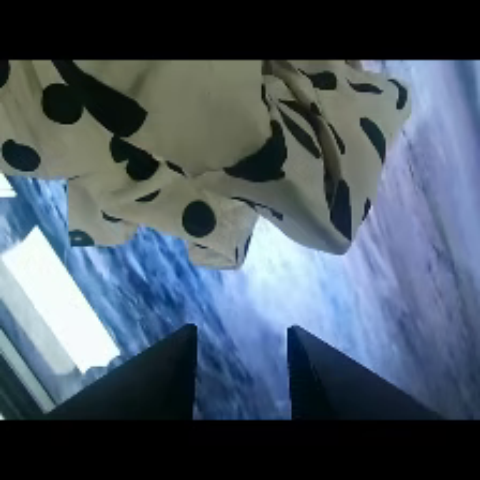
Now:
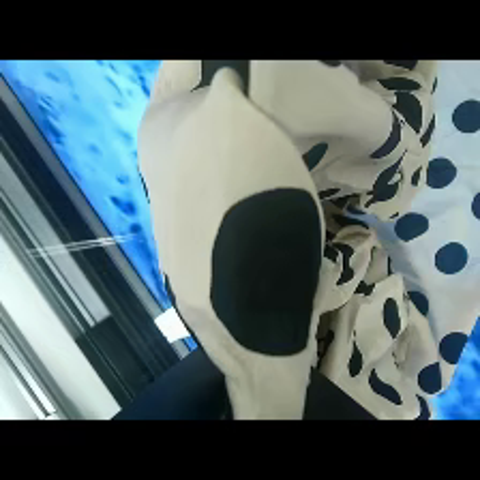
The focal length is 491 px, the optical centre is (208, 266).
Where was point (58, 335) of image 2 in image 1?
out of view
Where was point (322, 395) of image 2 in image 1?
on the gripper
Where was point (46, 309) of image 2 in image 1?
out of view
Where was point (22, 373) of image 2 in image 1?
out of view
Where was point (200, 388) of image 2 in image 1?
on the gripper
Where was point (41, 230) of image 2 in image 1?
out of view
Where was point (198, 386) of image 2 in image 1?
on the gripper
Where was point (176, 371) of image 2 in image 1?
on the gripper
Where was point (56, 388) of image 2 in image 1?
out of view
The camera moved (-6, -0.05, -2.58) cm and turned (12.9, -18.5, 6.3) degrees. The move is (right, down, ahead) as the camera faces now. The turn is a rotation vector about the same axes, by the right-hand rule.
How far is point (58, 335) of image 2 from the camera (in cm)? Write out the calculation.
Match in image 1: out of view, so can't triangulate
Estimated depth ≈ 48.2 cm
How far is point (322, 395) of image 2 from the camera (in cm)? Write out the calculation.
Match in image 1: it moves with the camera, so can't triangulate
Estimated depth ≈ 11.0 cm
